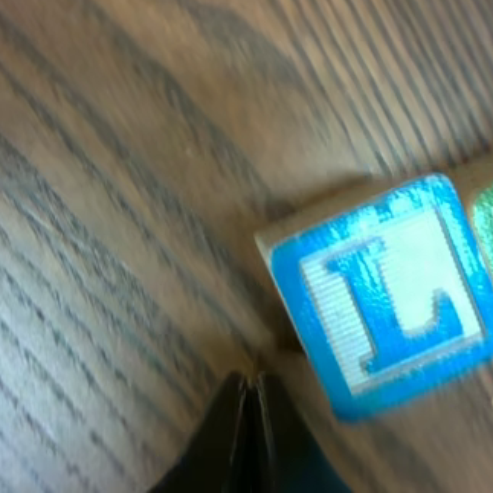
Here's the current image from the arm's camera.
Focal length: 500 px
Input: To drag the blue-faced block seen at <380, 273> toward the middle of the image, which side of it do you hold, left or right?
Output: left
Input: Compared with panning right, does panning the camera left carry less or more chance of the blue-faced block seen at <380, 273> blocking the middle of the view?
Output: less
